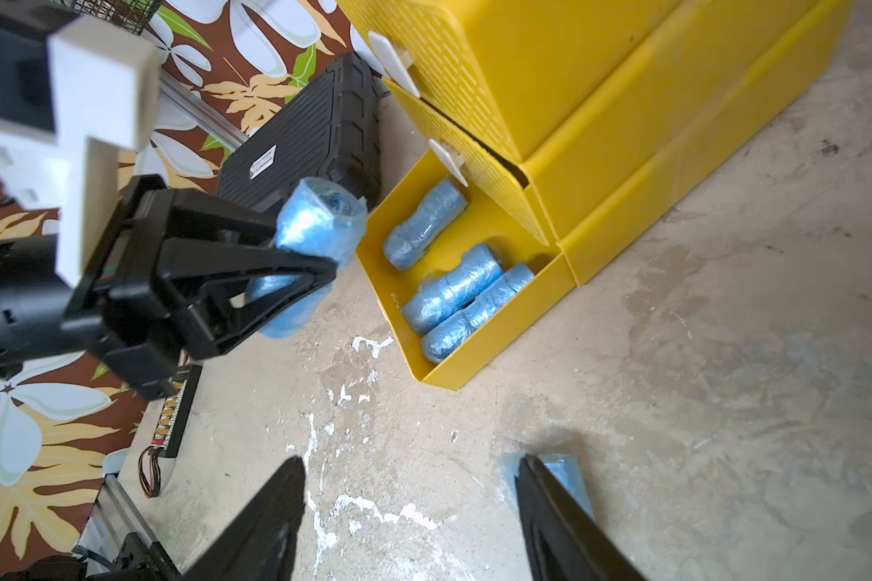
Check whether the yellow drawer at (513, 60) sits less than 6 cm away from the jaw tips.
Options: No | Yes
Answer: No
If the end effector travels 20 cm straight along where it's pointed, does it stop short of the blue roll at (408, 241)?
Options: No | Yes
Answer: Yes
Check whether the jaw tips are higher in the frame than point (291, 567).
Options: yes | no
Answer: yes
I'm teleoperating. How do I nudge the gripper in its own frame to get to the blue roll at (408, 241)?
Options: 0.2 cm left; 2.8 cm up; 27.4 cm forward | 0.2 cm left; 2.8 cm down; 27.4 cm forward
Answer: 0.2 cm left; 2.8 cm down; 27.4 cm forward
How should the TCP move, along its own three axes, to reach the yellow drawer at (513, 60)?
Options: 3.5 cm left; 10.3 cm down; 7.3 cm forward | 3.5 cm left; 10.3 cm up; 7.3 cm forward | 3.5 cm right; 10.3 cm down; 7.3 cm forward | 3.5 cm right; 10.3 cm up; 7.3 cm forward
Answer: 3.5 cm right; 10.3 cm up; 7.3 cm forward
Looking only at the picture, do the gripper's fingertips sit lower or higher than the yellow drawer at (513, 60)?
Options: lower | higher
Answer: lower
